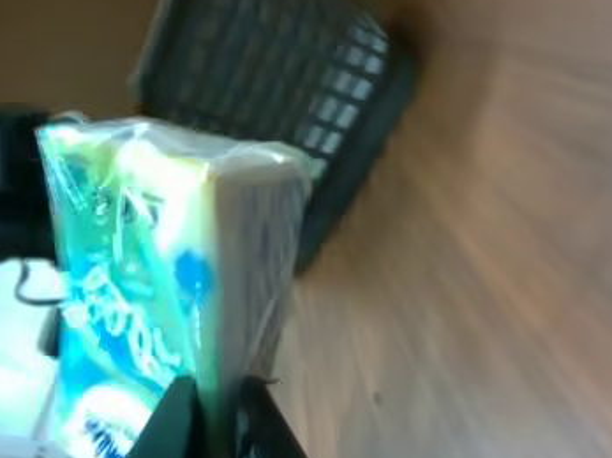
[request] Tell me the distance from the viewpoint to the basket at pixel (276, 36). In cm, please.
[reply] I'd estimate 57.5 centimetres.
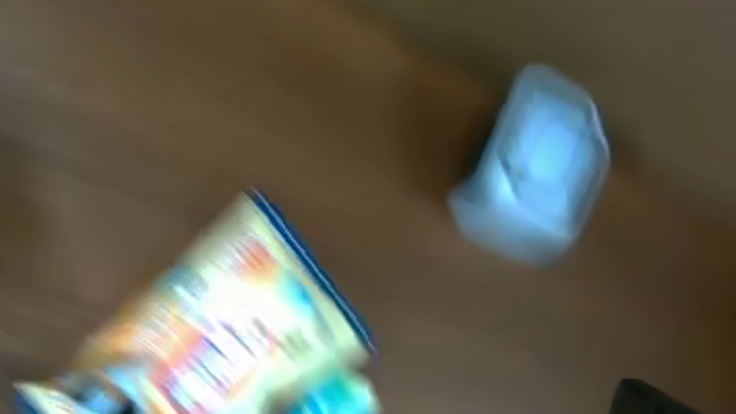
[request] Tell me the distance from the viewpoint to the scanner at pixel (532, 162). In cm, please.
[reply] I'd estimate 58.2 centimetres.
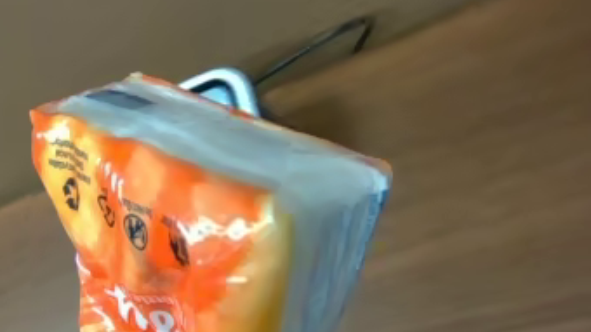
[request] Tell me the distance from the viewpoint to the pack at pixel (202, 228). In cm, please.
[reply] I'd estimate 6.5 centimetres.
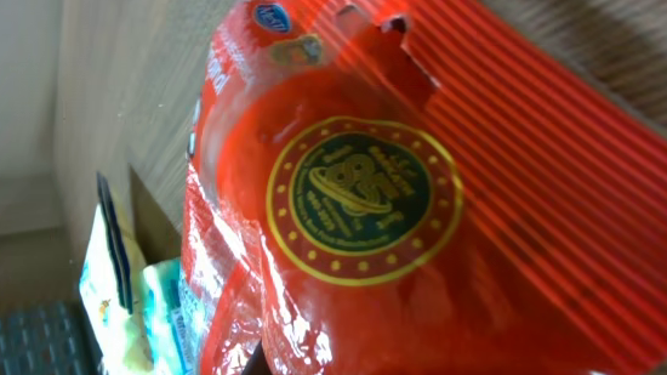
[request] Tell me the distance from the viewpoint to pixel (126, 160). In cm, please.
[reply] I'd estimate 30.1 centimetres.
